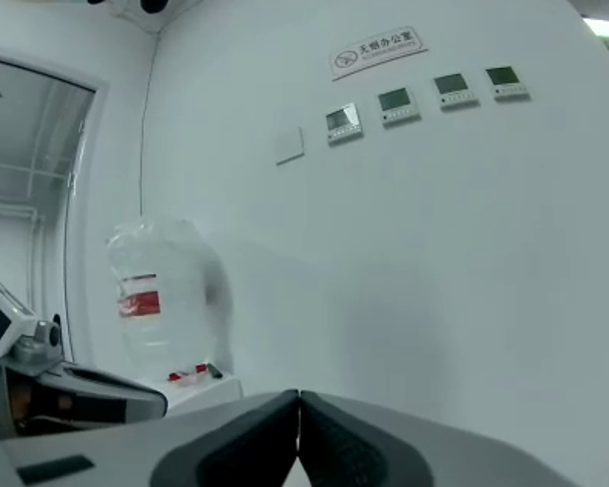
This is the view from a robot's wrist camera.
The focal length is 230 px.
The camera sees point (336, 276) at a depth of 52.4cm.
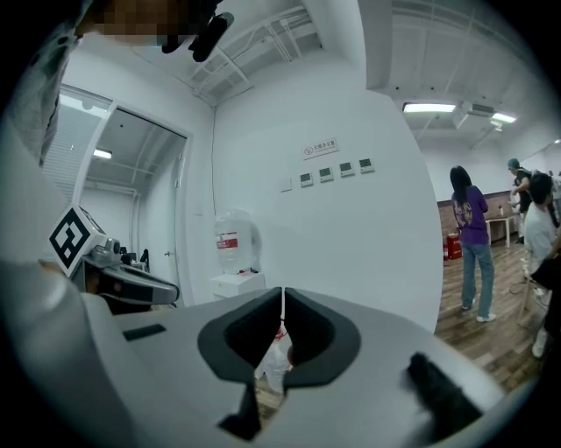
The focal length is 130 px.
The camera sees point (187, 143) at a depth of 121.4cm.
